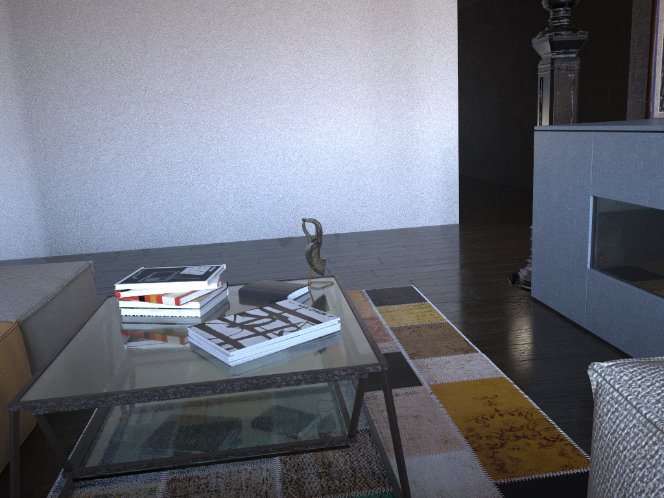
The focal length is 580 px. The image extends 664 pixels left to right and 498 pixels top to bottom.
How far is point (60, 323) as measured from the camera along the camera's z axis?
2155mm

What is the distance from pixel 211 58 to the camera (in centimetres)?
443

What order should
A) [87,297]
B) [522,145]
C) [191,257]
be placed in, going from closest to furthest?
1. [87,297]
2. [191,257]
3. [522,145]

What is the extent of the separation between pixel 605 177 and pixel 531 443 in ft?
3.61

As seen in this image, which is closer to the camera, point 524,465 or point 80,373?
point 80,373

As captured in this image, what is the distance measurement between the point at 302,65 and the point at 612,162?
295 cm

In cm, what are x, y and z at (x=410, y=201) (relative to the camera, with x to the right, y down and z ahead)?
(67, -44, 487)

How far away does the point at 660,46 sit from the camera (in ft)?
15.8

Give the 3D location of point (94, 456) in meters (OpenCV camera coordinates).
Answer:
(-0.54, 0.47, 1.31)

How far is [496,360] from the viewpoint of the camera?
2174 mm

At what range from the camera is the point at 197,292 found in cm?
161

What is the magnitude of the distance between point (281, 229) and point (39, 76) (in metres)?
2.15

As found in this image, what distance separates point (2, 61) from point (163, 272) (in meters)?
3.51

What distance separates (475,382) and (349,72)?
324 centimetres

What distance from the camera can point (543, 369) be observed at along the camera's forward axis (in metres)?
2.07

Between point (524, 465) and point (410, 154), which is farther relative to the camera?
point (410, 154)

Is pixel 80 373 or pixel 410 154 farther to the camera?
pixel 410 154

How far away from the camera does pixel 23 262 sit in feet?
14.4

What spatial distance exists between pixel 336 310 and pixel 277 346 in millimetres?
302

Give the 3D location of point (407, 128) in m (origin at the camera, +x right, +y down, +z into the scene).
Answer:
(0.62, -1.02, 4.74)

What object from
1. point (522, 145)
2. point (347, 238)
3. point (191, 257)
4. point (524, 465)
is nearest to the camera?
point (524, 465)

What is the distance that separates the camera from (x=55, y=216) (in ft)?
14.8

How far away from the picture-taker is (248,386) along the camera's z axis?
3.94 ft
